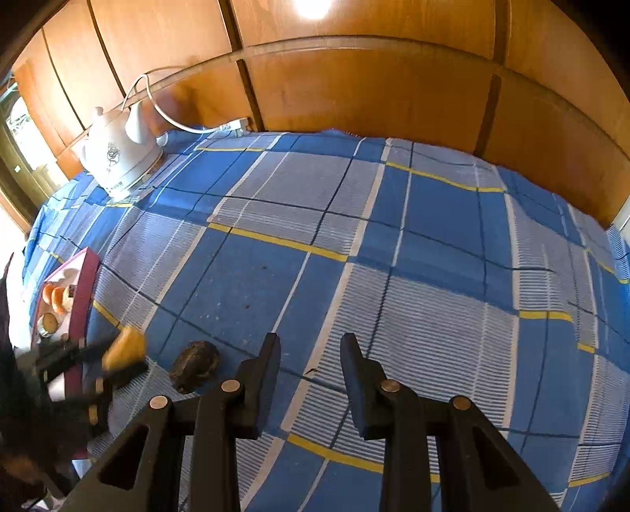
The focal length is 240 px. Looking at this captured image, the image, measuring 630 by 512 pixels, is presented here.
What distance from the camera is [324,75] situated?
0.883 feet

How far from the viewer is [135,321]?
21.0cm

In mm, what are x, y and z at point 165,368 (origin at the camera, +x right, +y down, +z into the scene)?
(-133, 85, 182)

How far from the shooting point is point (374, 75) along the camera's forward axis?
0.808ft

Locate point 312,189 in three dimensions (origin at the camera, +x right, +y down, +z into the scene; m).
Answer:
(0.004, -0.099, 0.268)

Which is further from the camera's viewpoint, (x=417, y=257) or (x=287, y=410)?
(x=417, y=257)

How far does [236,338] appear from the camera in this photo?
19.2 centimetres

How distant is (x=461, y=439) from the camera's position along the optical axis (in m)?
0.05

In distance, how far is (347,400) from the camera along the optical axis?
0.511 feet

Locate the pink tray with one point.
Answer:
[85,292]

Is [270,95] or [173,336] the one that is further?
[270,95]

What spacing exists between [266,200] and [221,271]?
0.10 m

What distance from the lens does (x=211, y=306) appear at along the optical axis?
8.29 inches

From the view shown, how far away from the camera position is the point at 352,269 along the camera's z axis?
0.690 ft

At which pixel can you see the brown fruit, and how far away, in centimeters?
[195,364], 14.6 centimeters

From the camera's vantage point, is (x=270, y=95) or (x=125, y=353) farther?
(x=270, y=95)

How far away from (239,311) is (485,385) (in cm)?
21.9

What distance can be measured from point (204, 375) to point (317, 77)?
0.40 m

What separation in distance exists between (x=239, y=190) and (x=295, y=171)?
0.08 metres
